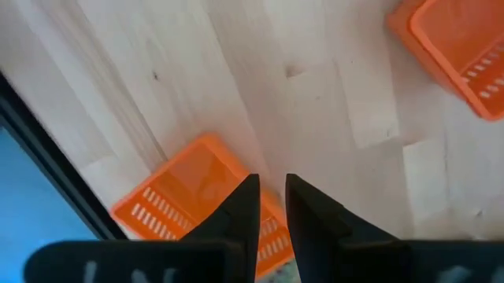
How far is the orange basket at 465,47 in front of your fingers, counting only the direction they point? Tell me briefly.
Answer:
About 14.0 cm, forward only.
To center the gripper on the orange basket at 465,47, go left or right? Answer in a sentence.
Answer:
For the orange basket at 465,47, it's right.
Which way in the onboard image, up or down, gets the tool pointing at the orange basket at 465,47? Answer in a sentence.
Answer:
The answer is up.
